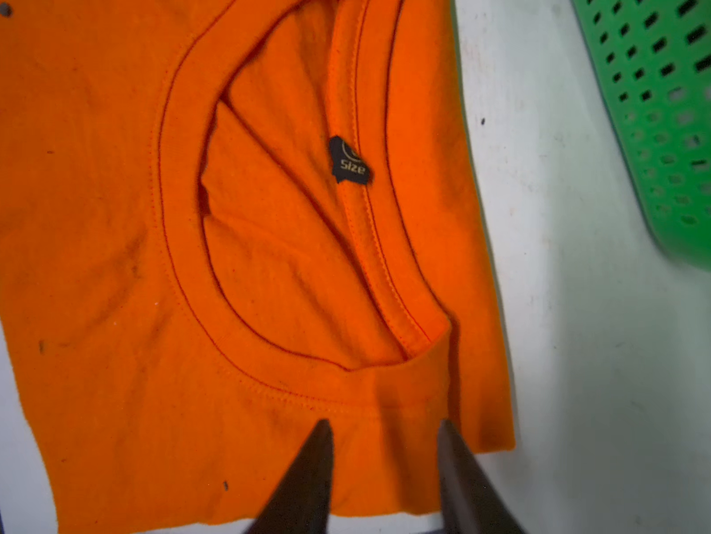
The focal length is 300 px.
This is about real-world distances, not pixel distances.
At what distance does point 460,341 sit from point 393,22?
12.3 centimetres

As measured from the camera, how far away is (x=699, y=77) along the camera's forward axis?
0.273 feet

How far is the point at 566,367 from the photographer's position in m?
0.134

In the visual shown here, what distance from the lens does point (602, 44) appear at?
112mm

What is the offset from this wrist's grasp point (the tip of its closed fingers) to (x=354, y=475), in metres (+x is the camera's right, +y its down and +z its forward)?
(-0.009, 0.033, 0.034)

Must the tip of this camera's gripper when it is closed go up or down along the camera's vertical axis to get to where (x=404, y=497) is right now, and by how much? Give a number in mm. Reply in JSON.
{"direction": "down", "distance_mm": 42}

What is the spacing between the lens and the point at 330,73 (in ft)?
0.384

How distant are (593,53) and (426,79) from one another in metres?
0.074

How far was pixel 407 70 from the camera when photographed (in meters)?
0.116

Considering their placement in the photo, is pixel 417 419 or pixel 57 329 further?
pixel 57 329

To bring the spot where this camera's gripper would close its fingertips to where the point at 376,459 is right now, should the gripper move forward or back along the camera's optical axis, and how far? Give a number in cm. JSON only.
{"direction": "forward", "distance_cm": 3.0}

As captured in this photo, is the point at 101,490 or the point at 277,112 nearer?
the point at 277,112

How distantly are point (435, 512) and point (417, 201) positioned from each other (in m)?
0.137

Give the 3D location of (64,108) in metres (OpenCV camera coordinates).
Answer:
(-0.120, -0.062, 0.135)

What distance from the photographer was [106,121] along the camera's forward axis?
0.435 ft

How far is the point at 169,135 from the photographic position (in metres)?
0.127

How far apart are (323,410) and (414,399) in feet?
0.124

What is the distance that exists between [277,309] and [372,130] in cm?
7.8

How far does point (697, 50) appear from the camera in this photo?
0.267ft

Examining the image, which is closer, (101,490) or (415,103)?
(415,103)

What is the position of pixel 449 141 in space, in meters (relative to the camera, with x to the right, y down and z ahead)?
(0.038, -0.047, 0.118)

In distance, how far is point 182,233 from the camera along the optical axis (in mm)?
130

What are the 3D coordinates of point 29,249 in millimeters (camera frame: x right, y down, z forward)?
(-139, -7, 142)

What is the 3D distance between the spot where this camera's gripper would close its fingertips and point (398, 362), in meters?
0.033

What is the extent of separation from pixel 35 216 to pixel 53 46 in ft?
0.216
